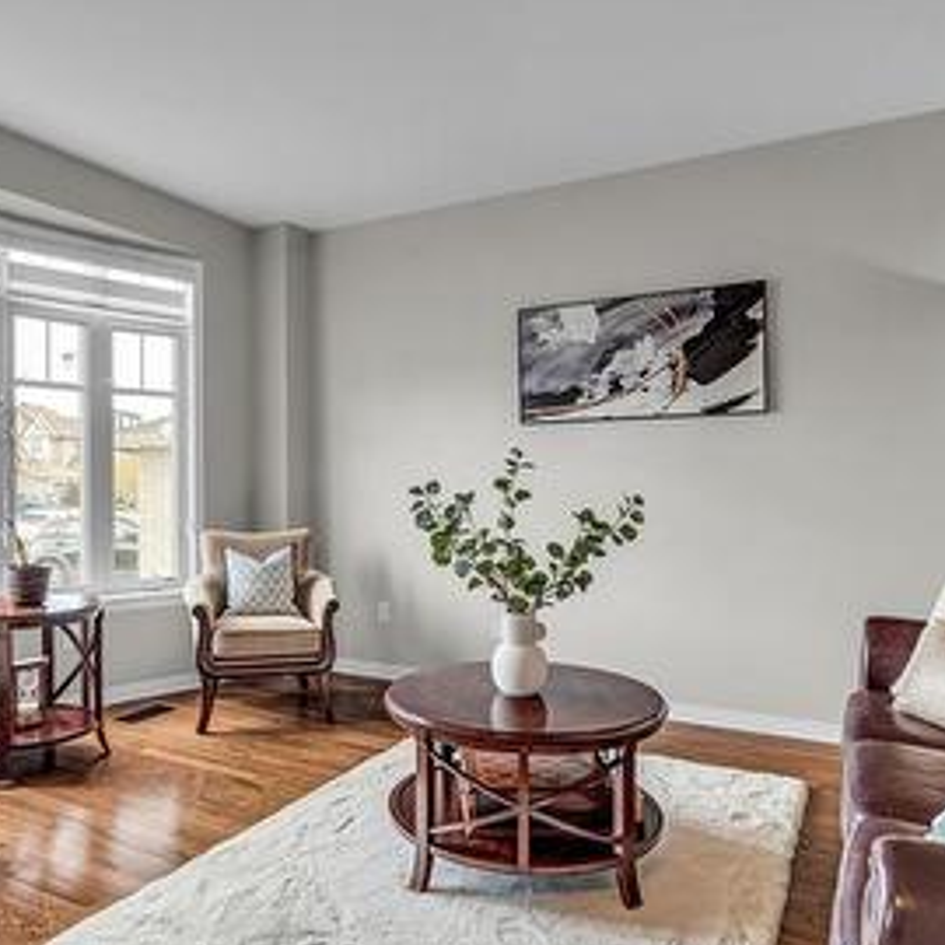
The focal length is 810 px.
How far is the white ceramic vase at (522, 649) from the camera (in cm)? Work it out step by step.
Endpoints: (519, 611), (519, 697)
Real size ≈ 25.5 cm
Apparent size = 697 - 611 = 86 px
Distance from the camera = focal length × real size / apparent size = 810 × 25.5 / 86 = 240.2 cm
